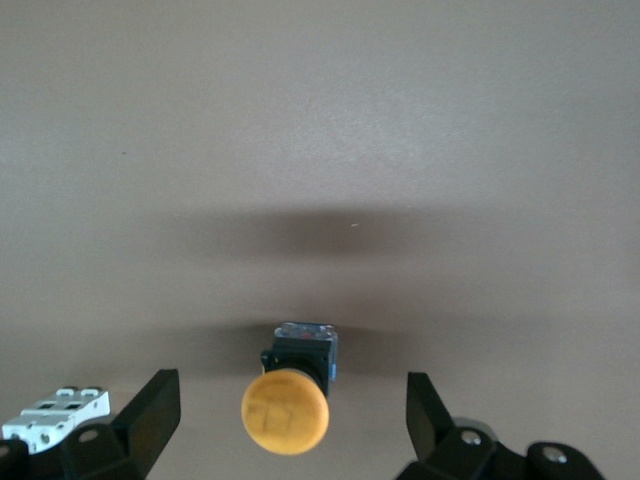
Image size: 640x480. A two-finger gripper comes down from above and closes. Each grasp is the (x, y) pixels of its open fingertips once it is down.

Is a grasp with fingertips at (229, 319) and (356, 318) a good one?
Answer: No

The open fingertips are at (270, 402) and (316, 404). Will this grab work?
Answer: No

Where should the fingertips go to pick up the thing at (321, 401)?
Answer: [[235, 365], [351, 399]]

